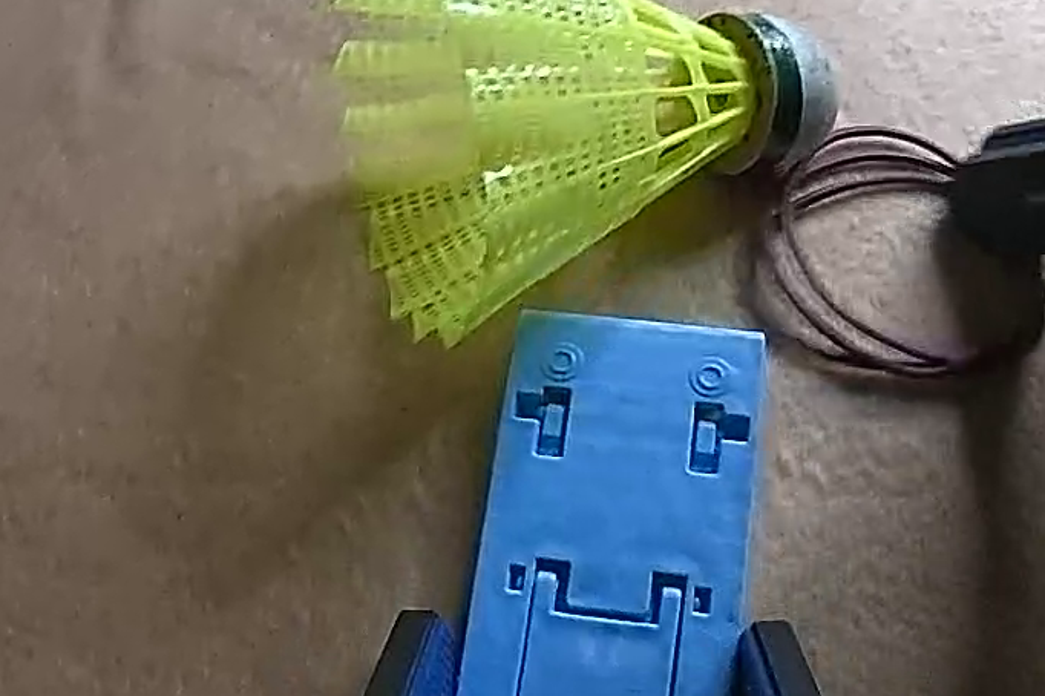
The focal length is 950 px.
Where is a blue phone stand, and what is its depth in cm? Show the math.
Pixel: (613, 544)
Edge pixels: (473, 570), (748, 611)
Size in pixels = sqrt((748 - 473)^2 + (611 - 570)^2) = 278 px
True size ≈ 3.5 cm
Depth = focal length * true size / size in pixels = 950 * 3.5 / 278 = 12.0 cm
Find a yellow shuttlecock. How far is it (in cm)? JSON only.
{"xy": [526, 112], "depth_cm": 10.9}
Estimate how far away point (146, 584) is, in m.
0.12
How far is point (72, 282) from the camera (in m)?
0.14
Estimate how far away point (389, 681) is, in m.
0.10
